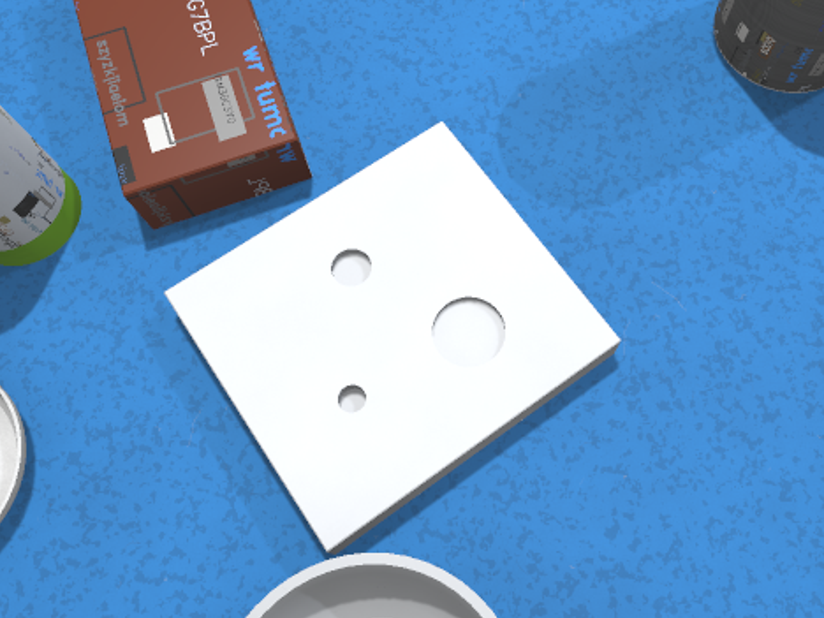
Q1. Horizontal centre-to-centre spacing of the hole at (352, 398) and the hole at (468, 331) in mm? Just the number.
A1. 50

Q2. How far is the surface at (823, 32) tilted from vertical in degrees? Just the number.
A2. 0

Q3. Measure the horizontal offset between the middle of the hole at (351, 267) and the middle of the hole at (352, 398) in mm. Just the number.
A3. 52

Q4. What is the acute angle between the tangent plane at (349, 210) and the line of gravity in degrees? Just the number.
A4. 90

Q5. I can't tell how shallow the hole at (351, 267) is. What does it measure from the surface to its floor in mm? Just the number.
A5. 4

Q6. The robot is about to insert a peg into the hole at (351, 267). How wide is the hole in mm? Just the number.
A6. 16

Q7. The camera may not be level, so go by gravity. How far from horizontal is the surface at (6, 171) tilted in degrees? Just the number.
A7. 90

